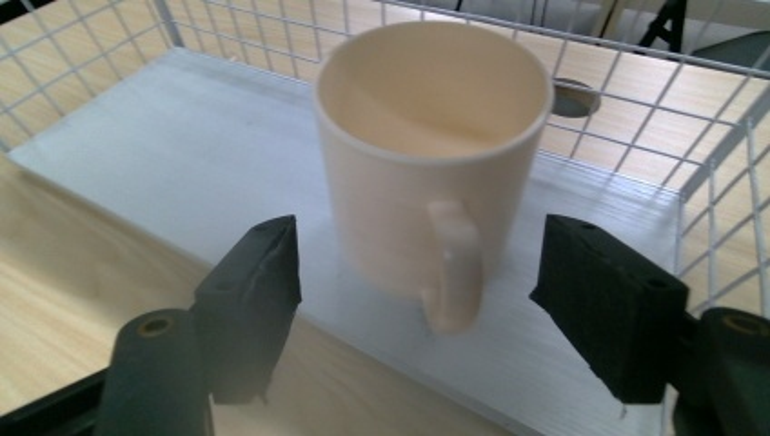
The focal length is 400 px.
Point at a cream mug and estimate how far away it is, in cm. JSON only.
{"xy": [434, 95], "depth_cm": 17.4}
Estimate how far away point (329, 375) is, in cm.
17.9
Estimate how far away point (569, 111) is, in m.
0.29
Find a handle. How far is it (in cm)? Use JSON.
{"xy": [453, 302], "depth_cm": 12.0}
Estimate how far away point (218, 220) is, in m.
0.22
